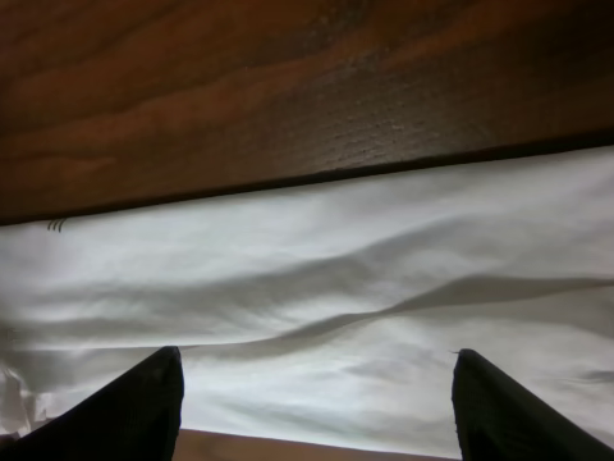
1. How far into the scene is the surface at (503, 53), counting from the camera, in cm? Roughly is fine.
about 13 cm
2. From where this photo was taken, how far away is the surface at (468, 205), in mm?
about 157 mm
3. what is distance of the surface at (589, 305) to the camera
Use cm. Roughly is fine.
about 16 cm
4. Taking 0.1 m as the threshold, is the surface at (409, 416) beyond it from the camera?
yes
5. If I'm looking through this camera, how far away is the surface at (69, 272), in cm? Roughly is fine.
about 25 cm
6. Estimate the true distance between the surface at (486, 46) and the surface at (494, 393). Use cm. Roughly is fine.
about 11 cm
